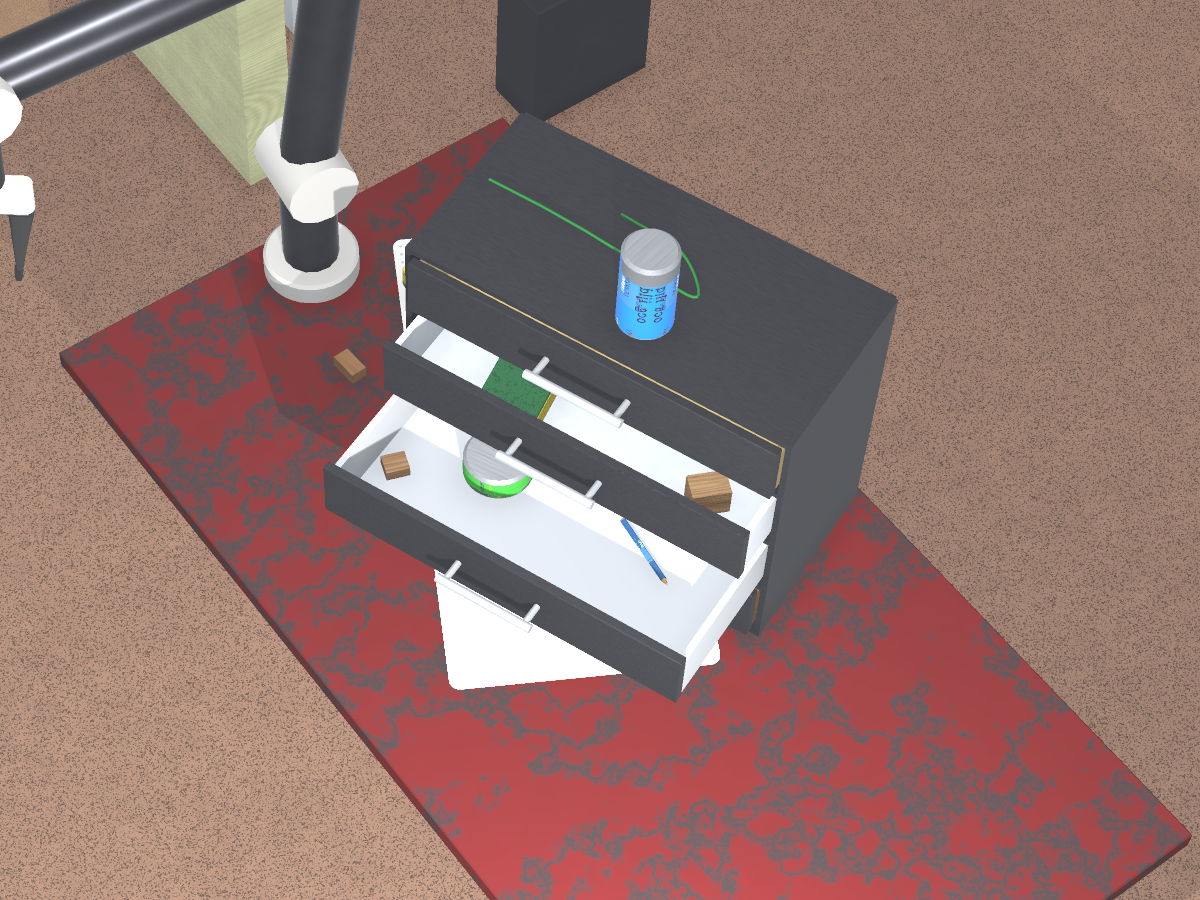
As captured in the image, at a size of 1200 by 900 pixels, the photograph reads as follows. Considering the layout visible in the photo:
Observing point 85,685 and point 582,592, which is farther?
point 85,685

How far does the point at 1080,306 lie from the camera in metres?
4.88

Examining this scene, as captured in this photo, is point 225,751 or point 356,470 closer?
point 356,470

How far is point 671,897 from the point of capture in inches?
124.31

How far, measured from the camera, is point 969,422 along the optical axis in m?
4.73

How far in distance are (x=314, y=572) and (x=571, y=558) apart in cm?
32.7

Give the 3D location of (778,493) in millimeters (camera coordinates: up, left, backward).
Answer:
(-48, -198, -3117)

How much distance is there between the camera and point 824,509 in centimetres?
335.2

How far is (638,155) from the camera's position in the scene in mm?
5033

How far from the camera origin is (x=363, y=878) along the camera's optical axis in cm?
418.6

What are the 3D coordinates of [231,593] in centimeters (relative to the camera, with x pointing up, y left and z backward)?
(-22.8, 58.5, -446.2)

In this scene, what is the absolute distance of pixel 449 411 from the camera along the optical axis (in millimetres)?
3250

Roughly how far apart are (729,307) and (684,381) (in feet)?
0.39

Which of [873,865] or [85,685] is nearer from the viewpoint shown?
[873,865]

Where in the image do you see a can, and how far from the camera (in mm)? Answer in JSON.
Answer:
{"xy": [648, 283], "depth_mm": 3029}

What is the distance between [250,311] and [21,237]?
1.318 feet

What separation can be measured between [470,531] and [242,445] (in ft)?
1.18

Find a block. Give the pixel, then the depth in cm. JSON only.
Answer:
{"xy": [395, 465], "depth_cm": 333.0}

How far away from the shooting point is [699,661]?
3.20 m
